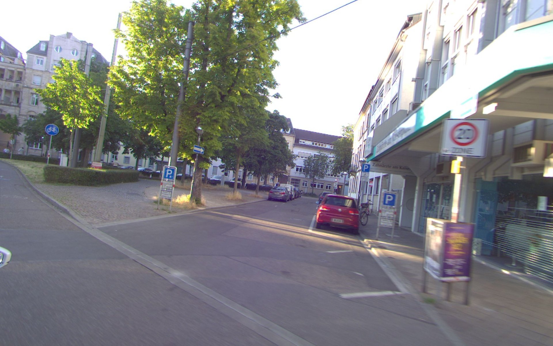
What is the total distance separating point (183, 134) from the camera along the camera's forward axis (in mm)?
13017

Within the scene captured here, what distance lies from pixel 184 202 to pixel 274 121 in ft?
54.9

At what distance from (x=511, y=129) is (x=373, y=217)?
47.5ft

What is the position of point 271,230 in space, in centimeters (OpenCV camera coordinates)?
(-21, 165, 975)

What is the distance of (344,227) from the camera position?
1113 centimetres

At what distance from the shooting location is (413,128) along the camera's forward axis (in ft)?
27.1

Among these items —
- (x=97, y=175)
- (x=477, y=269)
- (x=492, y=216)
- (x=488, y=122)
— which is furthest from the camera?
(x=97, y=175)

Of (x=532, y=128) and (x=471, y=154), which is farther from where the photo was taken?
(x=532, y=128)

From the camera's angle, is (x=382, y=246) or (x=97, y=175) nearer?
(x=382, y=246)

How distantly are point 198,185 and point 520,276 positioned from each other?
1235 cm

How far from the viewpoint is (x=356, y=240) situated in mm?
10182

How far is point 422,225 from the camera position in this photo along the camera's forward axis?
13.8 m

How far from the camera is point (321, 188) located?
2796 inches

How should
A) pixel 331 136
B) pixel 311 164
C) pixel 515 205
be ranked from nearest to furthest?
pixel 515 205, pixel 311 164, pixel 331 136

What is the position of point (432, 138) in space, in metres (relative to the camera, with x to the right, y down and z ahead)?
(5.18, -1.34, 9.52)

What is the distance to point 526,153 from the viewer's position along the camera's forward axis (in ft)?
21.4

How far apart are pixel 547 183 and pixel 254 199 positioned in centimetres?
1948

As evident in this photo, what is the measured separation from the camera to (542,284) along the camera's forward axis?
5.99 meters

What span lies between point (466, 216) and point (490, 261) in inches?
61.0

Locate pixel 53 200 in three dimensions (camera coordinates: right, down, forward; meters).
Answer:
(-7.81, 0.65, 9.91)

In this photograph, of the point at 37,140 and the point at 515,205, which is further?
the point at 37,140

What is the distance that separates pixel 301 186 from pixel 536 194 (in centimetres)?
5684

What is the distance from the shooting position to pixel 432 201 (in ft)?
45.1
